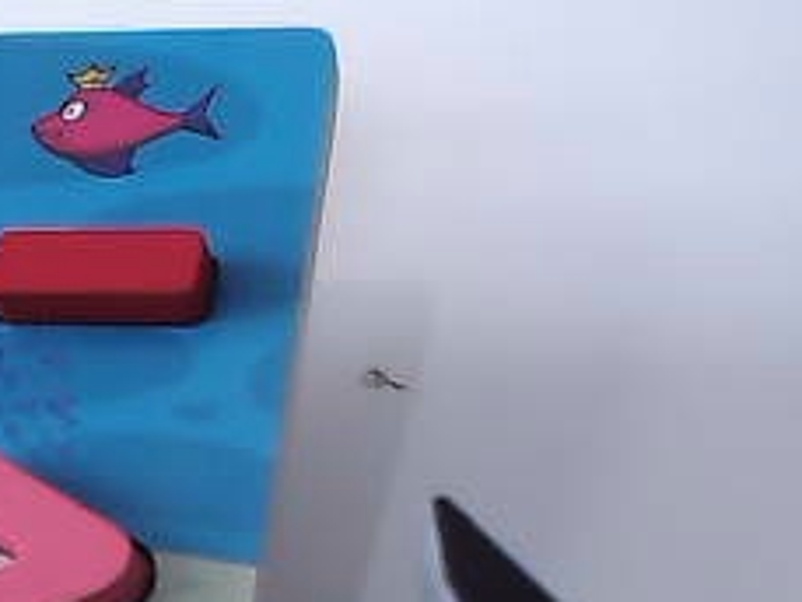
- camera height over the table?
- It's 18.3 cm up.
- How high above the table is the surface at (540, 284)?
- It's 0.0 cm up.
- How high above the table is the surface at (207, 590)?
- It's 3.8 cm up.
